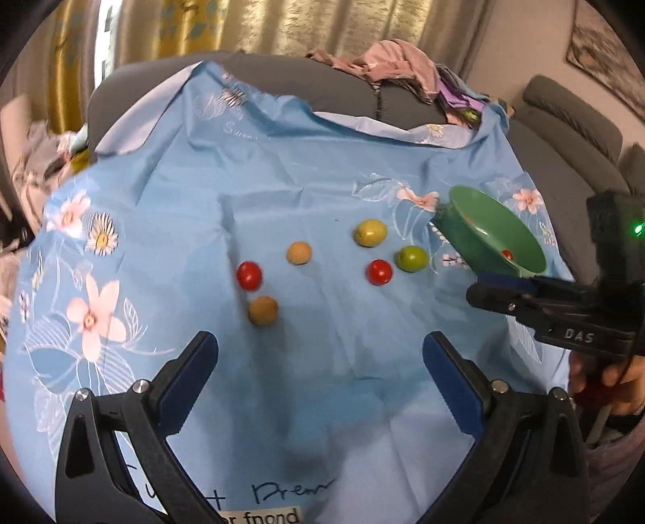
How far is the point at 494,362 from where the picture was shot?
0.695 ft

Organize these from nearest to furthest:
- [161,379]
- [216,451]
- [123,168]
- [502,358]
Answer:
[161,379] < [216,451] < [502,358] < [123,168]

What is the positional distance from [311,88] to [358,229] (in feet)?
1.426

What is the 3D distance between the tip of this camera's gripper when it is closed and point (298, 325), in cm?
9.6

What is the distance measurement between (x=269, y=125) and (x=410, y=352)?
0.517 m

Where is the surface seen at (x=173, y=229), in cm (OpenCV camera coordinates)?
(-16.3, -3.7, 23.1)

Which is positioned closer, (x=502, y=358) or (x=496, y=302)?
(x=496, y=302)

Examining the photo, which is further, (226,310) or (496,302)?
(226,310)

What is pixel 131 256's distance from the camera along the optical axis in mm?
212

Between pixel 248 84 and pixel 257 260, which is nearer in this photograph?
pixel 257 260

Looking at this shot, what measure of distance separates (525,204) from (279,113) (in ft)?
2.523

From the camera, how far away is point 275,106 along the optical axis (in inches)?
17.58

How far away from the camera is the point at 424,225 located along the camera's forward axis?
33.4 centimetres

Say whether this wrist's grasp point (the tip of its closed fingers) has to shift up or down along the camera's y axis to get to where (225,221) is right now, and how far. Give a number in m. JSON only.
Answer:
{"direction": "up", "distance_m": 0.082}

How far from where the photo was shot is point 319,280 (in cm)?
26.2

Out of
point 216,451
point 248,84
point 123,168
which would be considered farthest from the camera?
point 248,84

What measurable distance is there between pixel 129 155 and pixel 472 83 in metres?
1.723

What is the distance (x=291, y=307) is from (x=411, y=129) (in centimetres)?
66.0

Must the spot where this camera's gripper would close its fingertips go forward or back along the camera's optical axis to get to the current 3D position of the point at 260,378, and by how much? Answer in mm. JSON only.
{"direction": "forward", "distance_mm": 40}

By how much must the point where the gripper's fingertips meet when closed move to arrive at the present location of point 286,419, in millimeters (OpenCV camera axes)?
(-25, 75, 17)

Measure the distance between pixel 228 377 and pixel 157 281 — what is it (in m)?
0.123

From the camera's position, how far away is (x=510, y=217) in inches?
14.23

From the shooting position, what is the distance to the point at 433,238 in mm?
323

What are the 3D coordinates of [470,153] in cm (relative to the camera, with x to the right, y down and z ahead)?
(48.9, -36.5, 65.6)

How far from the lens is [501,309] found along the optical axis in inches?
5.47

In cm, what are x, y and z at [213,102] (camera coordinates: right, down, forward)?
(-23.4, -34.4, 40.8)

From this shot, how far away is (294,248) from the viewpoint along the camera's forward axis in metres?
0.261
